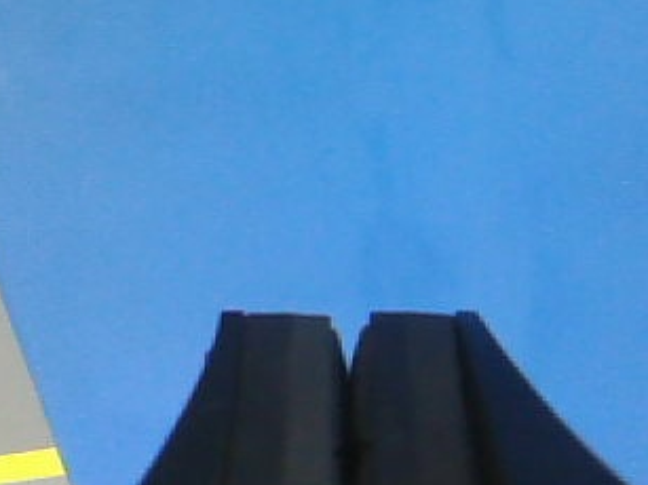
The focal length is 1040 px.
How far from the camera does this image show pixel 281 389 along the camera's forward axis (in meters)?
0.099

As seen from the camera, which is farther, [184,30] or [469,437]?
[184,30]

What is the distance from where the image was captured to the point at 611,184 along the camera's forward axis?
16.33 inches

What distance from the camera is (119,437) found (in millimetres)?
505

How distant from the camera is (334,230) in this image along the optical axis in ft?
1.431

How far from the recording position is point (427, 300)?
0.454 meters

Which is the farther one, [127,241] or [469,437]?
[127,241]

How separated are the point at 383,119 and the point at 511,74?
0.053 m

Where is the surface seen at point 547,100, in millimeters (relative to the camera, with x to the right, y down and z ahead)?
(86, -54, 396)

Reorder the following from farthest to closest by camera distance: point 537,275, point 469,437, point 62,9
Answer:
point 537,275, point 62,9, point 469,437

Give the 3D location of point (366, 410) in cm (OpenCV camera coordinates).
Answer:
(0.4, 1.5, 9.8)

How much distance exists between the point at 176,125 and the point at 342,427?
0.329m

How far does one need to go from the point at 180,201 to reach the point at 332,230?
0.209 feet

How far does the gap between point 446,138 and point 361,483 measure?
0.327 metres

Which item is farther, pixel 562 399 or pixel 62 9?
pixel 562 399

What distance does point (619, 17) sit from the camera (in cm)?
37.5

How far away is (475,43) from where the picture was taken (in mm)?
385

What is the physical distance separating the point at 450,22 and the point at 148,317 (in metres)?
0.188

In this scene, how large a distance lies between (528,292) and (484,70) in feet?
0.346

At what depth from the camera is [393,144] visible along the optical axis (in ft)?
1.351

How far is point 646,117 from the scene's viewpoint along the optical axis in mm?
397

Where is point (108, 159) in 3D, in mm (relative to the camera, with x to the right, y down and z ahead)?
(-87, -34, 423)

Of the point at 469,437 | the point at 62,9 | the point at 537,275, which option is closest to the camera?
the point at 469,437
